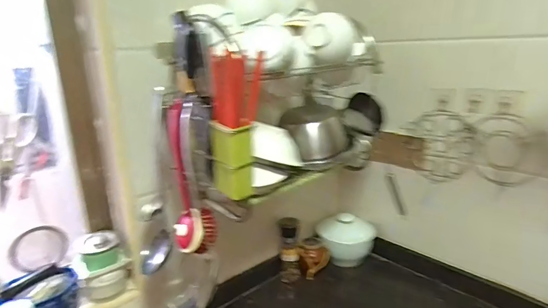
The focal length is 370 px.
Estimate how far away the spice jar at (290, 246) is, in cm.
104.3
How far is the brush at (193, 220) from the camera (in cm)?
64.0
